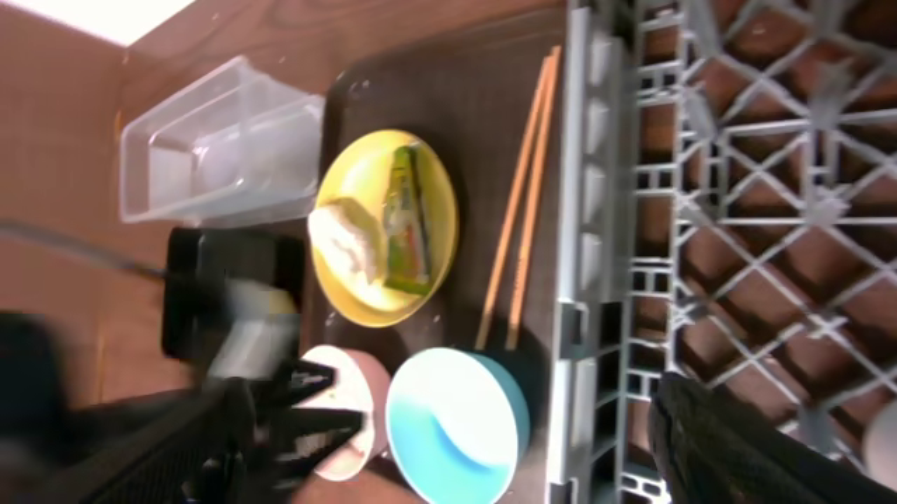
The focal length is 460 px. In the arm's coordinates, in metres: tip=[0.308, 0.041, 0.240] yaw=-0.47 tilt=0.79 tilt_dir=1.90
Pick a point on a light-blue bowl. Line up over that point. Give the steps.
Light-blue bowl: at (456, 403)
Where the gripper would land: (667, 333)
Gap right in the image ≈ -0.167 m
Gap up in the image ≈ -0.068 m
Image right, in the arm's axes = (cos(yaw), sin(yaw)) = (cos(-0.47), sin(-0.47)) = (0.892, -0.453)
Image up, in the arm's axes = (-sin(yaw), cos(yaw)) = (0.453, 0.892)
Move = gap right · image right + gap up · image up = -0.167 · (0.892, -0.453) + (-0.068) · (0.453, 0.892) = (-0.180, 0.015) m
Goal = tip + move = (0.308, 0.041) + (-0.180, 0.015) = (0.128, 0.056) m
Distance to move = √((-0.180)² + 0.015²) = 0.181 m
Lined up before moving (within 0.02 m)? 0.181 ≥ 0.02, so no
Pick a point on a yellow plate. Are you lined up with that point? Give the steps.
Yellow plate: at (372, 305)
Where the gripper would land: (667, 333)
Gap right in the image ≈ -0.269 m
Gap up in the image ≈ 0.011 m
Image right, in the arm's axes = (cos(yaw), sin(yaw)) = (cos(-0.47), sin(-0.47)) = (0.892, -0.453)
Image up, in the arm's axes = (-sin(yaw), cos(yaw)) = (0.453, 0.892)
Move = gap right · image right + gap up · image up = -0.269 · (0.892, -0.453) + 0.011 · (0.453, 0.892) = (-0.235, 0.132) m
Goal = tip + move = (0.308, 0.041) + (-0.235, 0.132) = (0.073, 0.173) m
Distance to move = √((-0.235)² + 0.132²) = 0.270 m
Lined up (within 0.02 m)? 0.270 ≥ 0.02, so no
